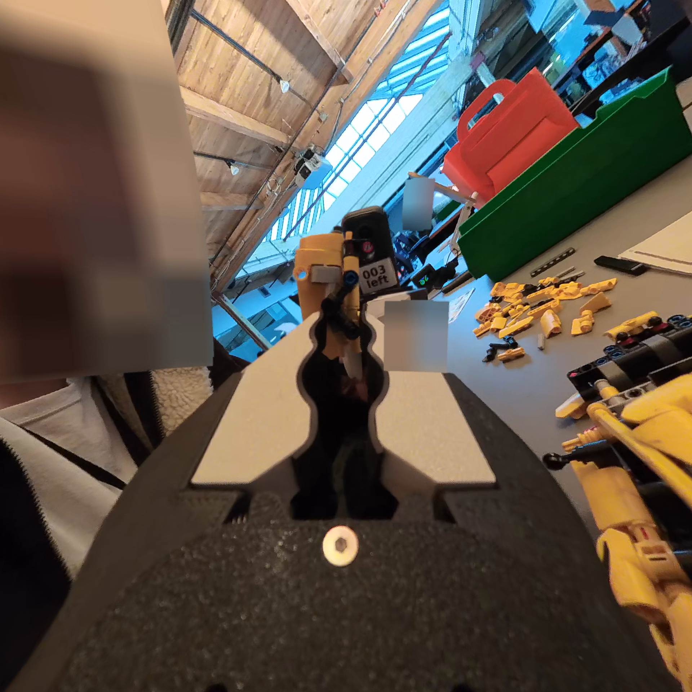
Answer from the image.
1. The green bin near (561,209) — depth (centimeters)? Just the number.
42.1
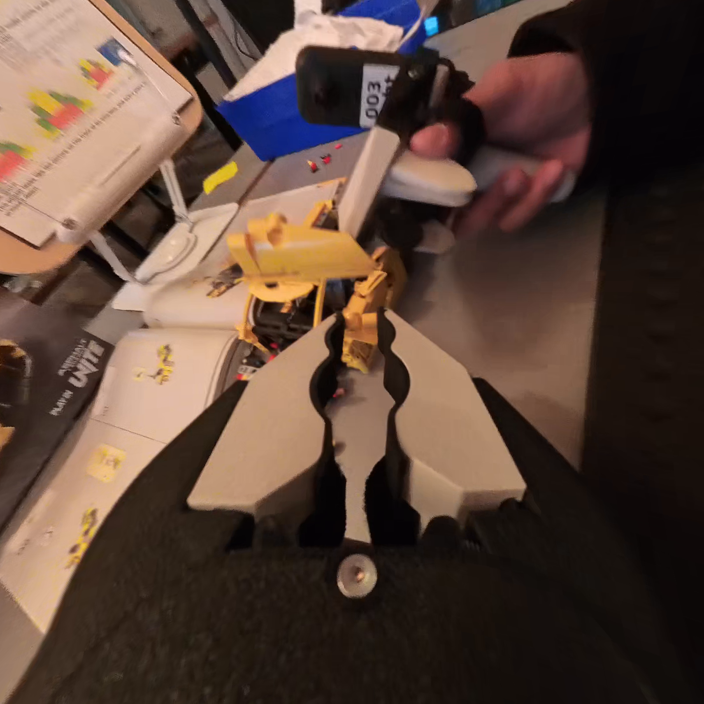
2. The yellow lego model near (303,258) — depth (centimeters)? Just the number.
14.8
